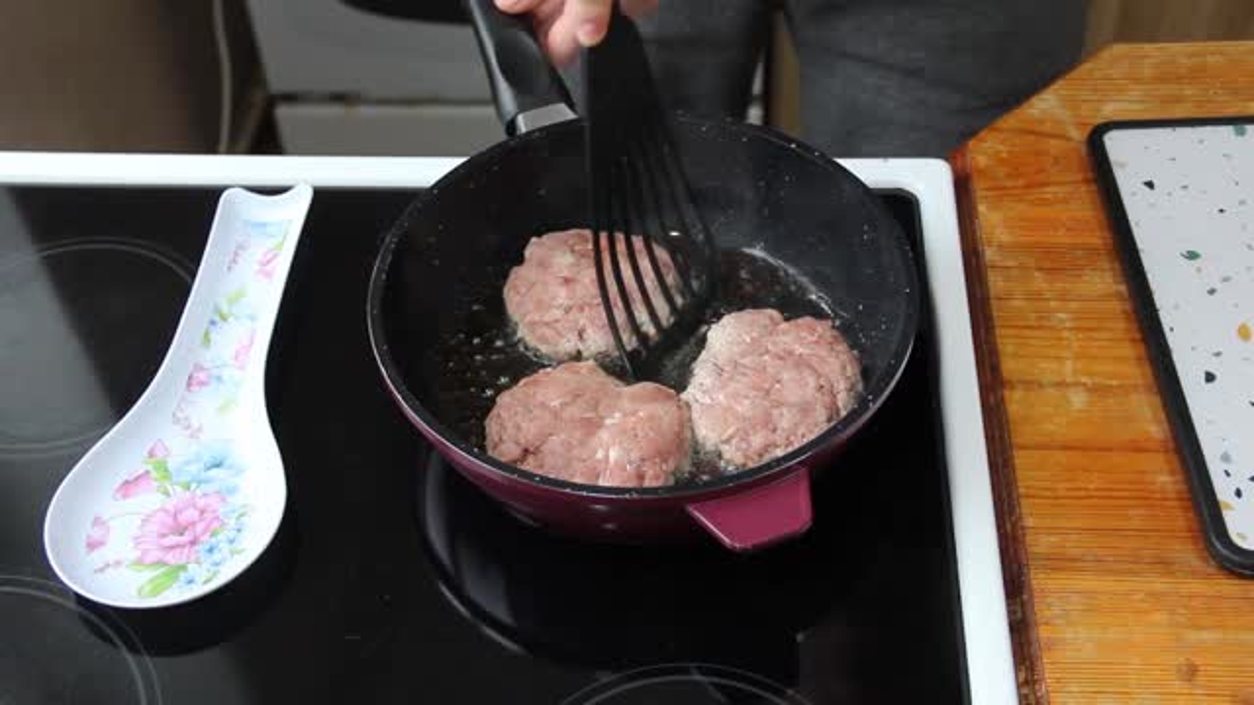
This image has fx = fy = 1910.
Which is further off, the pan handle at <759, 514> or the black pan interior? Use a full sentence.
Answer:
When the pan handle at <759, 514> and the black pan interior are compared by camera distance, the farther is the black pan interior.
What depth does the camera see the meat patty at <590, 427> at? Use a full sentence.
Answer:
From the lens, the meat patty at <590, 427> is about 88 centimeters away.
What's the biggest dimension of the meat patty at <590, 427>? Use a full sentence.
Answer:
The physical length of the meat patty at <590, 427> comes to roughly 9 centimeters.
What's the real length of the black pan interior, longest dimension? Use a full sentence.
Answer:
At full length, the black pan interior measures close to 27 centimeters.
